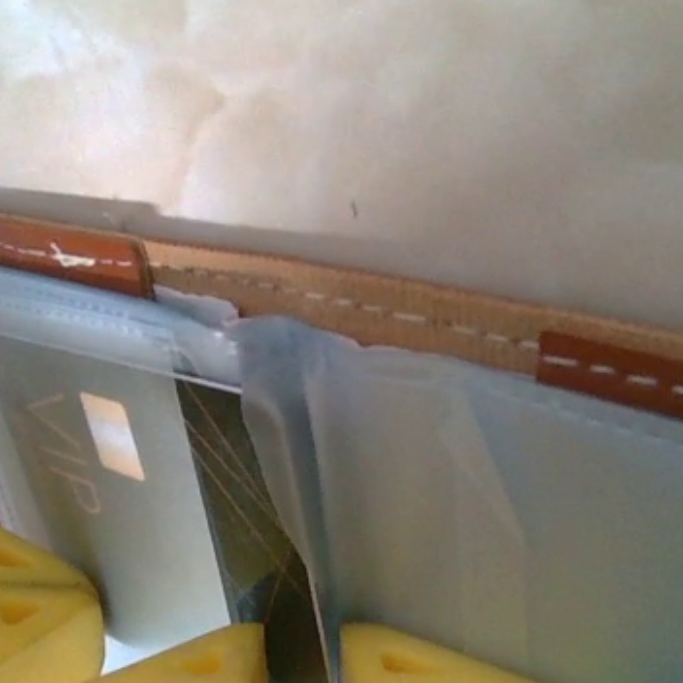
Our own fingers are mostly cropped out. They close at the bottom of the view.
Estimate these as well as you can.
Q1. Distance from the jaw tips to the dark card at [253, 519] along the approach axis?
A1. 5 mm

